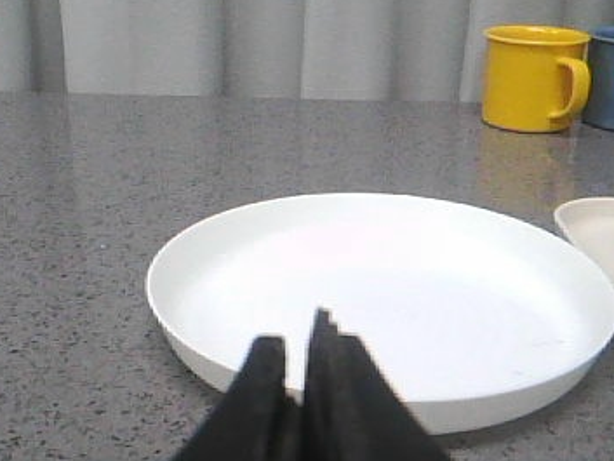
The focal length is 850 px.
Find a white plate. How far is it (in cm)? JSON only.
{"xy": [480, 314], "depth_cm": 35.7}
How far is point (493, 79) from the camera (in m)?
0.64
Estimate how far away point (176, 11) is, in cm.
69.8
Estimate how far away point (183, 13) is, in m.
0.70
